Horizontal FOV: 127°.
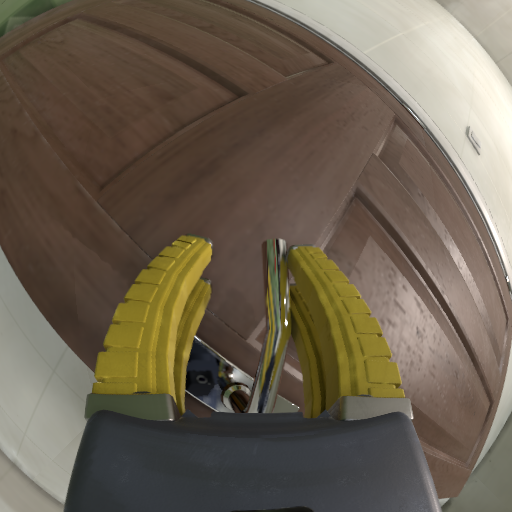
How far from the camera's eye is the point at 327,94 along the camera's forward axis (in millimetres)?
317

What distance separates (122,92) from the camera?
20.2cm

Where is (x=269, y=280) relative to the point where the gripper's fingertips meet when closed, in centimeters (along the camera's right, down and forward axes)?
(1.3, 0.3, -0.9)

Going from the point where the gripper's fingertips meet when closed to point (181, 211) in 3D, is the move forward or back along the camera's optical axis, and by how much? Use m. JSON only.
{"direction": "forward", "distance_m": 0.044}

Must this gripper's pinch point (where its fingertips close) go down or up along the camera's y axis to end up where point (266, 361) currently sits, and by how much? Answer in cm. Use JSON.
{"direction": "down", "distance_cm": 4.8}

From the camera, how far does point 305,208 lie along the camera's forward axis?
23.4 centimetres

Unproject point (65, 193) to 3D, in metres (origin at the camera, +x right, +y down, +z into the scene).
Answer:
(-0.175, -0.057, 0.157)

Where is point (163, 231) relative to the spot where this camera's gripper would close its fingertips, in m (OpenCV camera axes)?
(-0.072, -0.032, 0.035)

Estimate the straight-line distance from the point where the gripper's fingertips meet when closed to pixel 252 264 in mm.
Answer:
54

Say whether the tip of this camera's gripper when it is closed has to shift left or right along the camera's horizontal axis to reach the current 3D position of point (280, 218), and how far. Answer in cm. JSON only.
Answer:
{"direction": "right", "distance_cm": 2.9}

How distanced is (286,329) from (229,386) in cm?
7.8

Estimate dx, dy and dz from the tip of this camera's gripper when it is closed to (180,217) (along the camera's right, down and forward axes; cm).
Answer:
(-5.9, -4.4, 4.3)

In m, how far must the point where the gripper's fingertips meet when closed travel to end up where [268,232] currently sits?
0.076

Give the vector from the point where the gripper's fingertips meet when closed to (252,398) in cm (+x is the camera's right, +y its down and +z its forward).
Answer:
(0.3, 7.1, -3.0)

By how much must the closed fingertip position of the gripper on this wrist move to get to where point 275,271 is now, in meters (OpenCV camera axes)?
(0.017, -0.002, -0.009)

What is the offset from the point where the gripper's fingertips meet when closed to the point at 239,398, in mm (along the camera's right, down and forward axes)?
(-6, 88, -6)

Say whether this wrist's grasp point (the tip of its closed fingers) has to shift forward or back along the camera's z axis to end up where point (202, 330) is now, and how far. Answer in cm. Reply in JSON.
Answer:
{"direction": "forward", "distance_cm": 2.7}

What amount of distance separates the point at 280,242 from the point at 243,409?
110 mm

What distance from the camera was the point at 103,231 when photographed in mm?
164
